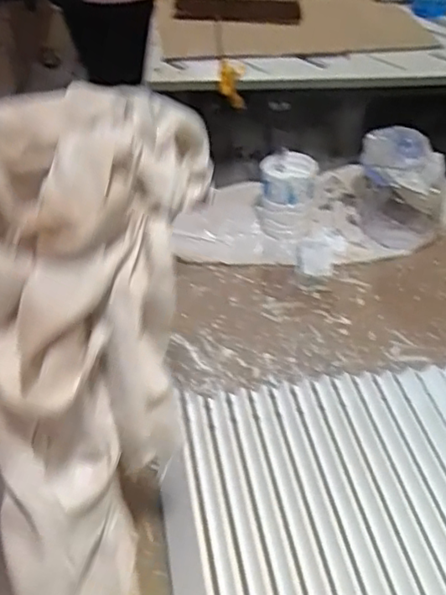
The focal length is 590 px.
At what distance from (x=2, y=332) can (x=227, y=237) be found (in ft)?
1.628

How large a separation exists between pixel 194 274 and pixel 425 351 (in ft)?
0.907

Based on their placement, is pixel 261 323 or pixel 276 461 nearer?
pixel 276 461

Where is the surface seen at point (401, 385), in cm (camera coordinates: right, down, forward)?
(15.6, 7.8, 50.1)

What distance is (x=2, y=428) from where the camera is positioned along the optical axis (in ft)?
0.957

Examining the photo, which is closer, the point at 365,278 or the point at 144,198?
the point at 144,198

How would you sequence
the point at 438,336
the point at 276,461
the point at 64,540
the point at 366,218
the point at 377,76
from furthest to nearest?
the point at 377,76, the point at 366,218, the point at 438,336, the point at 276,461, the point at 64,540

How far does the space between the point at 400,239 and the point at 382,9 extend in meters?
1.337

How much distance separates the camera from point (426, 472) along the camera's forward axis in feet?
1.410

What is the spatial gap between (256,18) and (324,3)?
415 millimetres

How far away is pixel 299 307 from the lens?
64.7cm

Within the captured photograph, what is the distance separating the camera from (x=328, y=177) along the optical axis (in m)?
0.826

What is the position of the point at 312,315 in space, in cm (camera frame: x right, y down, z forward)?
(9.7, 2.0, 63.3)

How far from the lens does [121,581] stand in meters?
0.376

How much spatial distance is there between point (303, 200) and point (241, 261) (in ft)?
0.343

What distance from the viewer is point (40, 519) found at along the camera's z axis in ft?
1.007

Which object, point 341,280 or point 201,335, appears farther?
point 341,280

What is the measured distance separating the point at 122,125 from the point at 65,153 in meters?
0.029

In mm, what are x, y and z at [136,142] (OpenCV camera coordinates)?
(-40, -72, 285)

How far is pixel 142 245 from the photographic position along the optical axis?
11.63 inches

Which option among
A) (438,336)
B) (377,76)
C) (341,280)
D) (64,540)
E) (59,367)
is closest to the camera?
(59,367)

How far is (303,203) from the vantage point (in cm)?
72.2

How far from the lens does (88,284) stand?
0.270 metres
